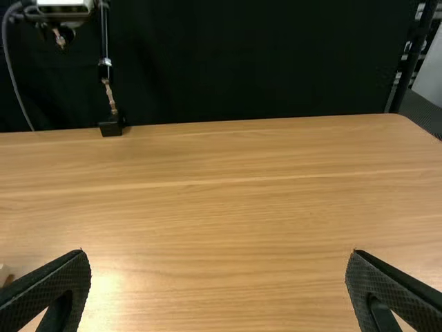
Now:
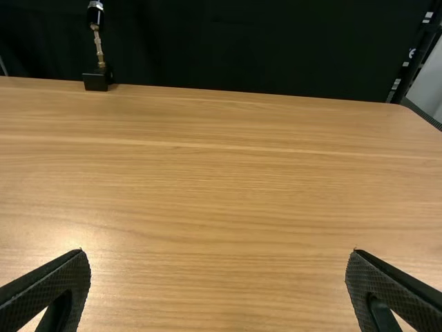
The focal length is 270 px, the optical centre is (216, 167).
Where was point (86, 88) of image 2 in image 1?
[103, 135]
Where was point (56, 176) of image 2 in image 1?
[89, 226]
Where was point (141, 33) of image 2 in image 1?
[146, 74]
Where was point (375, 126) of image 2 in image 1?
[372, 140]
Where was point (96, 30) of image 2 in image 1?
[107, 83]
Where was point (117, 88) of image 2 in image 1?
[130, 131]
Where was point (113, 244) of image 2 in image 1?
[144, 285]
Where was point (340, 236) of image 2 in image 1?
[341, 258]
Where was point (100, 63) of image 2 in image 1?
[113, 110]
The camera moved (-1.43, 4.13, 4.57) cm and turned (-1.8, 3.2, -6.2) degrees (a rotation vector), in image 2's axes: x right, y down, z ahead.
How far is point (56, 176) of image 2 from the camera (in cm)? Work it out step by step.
Same point in image 1: (89, 226)
Lens distortion: small
Without the rotation = (89, 226) rotated by (1.8, -3.2, 6.2) degrees = (65, 204)
Shift in y = 204 - 176 = 28 px
Pixels from centre = 204 - 167 = 37 px
Depth = (focal length * move down - pixels from centre * move ahead) / shift = (270 * 4.13 - 37 * 4.57) / 28 = (1115.1 - 169.09) / 28 = 946.01 / 28 = 33.8 cm
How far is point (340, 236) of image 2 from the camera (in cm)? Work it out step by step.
Same point in image 1: (341, 258)
Lens distortion: small
Without the rotation = (341, 258) rotated by (1.8, -3.2, 6.2) degrees = (312, 258)
Shift in x = 312 - 340 = -28 px
Pixels from centre = 312 - 216 = 96 px
Depth = (focal length * move right - pixels from centre * move ahead) / shift = (270 * (-1.43) - 96 * 4.57) / (-28) = (-386.1 - 438.72) / (-28) = -824.82 / (-28) = 29.5 cm
